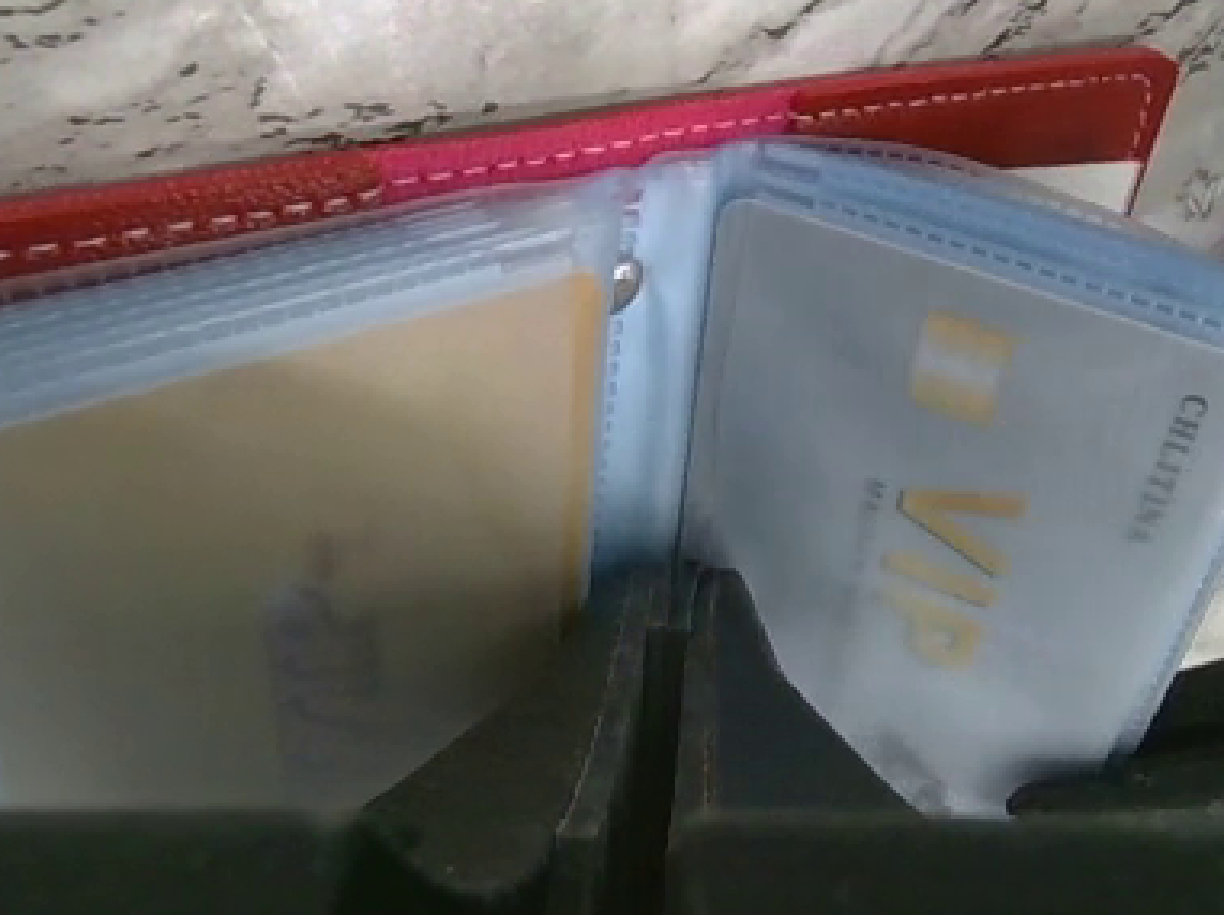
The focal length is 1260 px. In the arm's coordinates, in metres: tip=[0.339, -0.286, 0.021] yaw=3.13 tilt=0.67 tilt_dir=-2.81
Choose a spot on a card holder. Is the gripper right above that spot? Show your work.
Card holder: at (226, 531)
Going straight down, the gripper lands at: (644, 563)
Gap right in the picture ≈ -0.046 m
Gap up in the picture ≈ 0.042 m
Picture right, in the arm's axes = (cos(yaw), sin(yaw)) = (cos(3.13), sin(3.13)) = (-1.000, 0.012)
Picture up, in the arm's axes = (-sin(yaw), cos(yaw)) = (-0.012, -1.000)
Move = gap right × picture right + gap up × picture up = -0.046 × (-1.000, 0.012) + 0.042 × (-0.012, -1.000) = (0.045, -0.043) m
New position = tip + move = (0.339, -0.286) + (0.045, -0.043) = (0.384, -0.329) m
Distance to move = √(0.045² + (-0.043)²) = 0.062 m
Lined up (within 0.02 m)? 0.062 ≥ 0.02, so no
